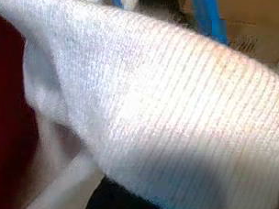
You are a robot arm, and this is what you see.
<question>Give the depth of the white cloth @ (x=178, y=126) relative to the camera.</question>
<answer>0.057 metres</answer>
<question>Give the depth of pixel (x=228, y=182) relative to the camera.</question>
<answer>0.058 metres</answer>
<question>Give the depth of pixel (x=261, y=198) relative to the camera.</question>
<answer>0.060 metres</answer>
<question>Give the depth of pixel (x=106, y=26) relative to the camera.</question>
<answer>0.064 metres</answer>
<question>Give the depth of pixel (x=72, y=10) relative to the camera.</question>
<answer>0.069 metres</answer>
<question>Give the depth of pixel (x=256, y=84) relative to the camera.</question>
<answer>0.057 metres</answer>
